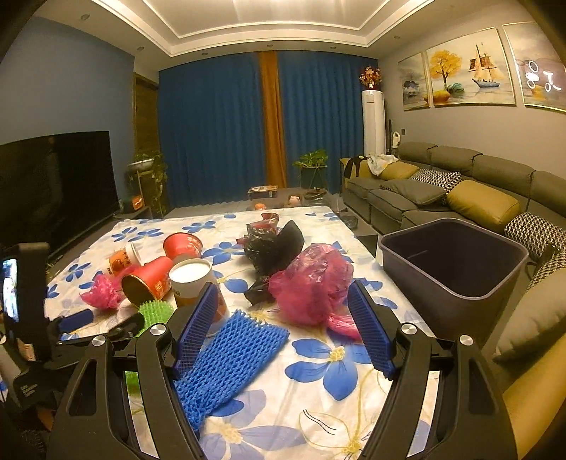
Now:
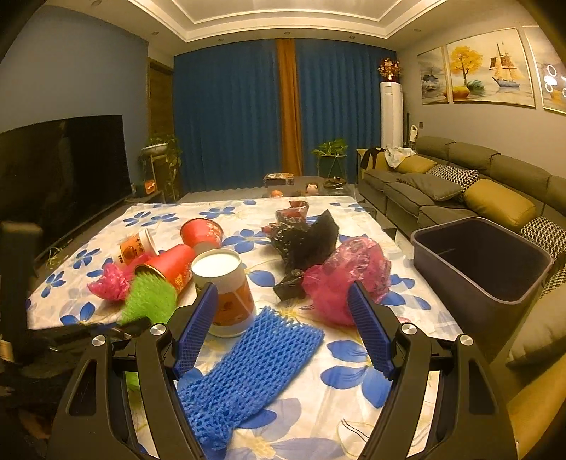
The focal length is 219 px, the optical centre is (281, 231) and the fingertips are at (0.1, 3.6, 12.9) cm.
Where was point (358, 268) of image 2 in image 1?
[316, 272]
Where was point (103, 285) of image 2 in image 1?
[94, 294]
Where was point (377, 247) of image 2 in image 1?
[336, 252]
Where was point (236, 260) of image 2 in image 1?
[207, 268]
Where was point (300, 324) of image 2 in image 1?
[268, 325]
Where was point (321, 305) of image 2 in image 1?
[285, 307]
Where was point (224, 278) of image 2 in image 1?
[193, 284]
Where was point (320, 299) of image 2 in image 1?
[284, 302]
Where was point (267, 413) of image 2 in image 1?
[235, 402]
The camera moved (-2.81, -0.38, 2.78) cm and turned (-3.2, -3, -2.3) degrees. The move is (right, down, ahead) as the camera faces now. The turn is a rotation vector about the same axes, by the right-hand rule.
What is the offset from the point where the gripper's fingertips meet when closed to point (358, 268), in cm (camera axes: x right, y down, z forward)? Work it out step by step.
Match in image 1: (316, 272)
Lens distortion: too large to triangulate
Depth by eye ≈ 20.9 cm
Right of the camera ≈ 7.8 cm
Down from the camera ≈ 3.7 cm
From the fingertips = (right, down, depth) − fingertips = (7.8, 3.7, 20.9) − (0.1, 3.6, 12.9) = (7.7, 0.1, 8.0) cm
Is that point where the fingertips would close? no
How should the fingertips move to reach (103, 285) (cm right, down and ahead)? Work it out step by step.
Match in image 1: (94, 294)
Lens distortion: too large to triangulate
Depth by eye ≈ 22.2 cm
Right of the camera ≈ -24.7 cm
Down from the camera ≈ 7.5 cm
From the fingertips = (right, down, depth) − fingertips = (-24.7, 7.5, 22.2) − (0.1, 3.6, 12.9) = (-24.8, 3.9, 9.3) cm
Is that point where the fingertips would close? no
